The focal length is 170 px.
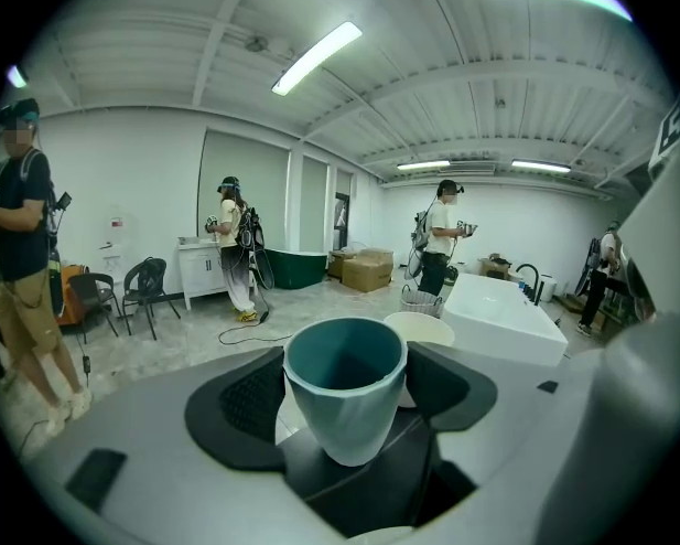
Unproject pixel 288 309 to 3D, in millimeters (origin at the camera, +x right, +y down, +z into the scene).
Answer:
(-636, 456, 1977)

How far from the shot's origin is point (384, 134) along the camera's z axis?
2.51m

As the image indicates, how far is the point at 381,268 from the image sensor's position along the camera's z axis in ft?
9.40

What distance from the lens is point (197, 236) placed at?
1.96 m

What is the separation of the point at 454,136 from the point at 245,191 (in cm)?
378.0

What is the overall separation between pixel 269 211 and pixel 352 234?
2.27 metres

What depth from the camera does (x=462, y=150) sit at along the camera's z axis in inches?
85.67

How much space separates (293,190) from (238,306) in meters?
2.30

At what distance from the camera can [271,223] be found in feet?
9.27

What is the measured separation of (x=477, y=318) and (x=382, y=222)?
184.54 inches

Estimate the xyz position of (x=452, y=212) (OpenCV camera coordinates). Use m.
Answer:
(2.848, -1.513, 3.584)

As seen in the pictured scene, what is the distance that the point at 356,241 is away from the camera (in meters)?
4.45

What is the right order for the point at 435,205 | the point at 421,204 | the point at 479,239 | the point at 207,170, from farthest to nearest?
1. the point at 421,204
2. the point at 479,239
3. the point at 207,170
4. the point at 435,205

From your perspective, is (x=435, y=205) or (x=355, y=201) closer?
(x=435, y=205)

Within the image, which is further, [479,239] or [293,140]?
[479,239]

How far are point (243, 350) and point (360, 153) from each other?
433.3 centimetres

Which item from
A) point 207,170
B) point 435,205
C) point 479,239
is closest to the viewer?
point 435,205

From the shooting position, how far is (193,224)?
6.018 ft

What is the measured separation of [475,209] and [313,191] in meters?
3.85

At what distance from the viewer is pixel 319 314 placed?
6.260 ft

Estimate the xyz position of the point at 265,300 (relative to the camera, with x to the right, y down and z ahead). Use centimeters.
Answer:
(-101.0, 38.3, 212.6)

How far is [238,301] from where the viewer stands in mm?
1547

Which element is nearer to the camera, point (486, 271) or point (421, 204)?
point (486, 271)
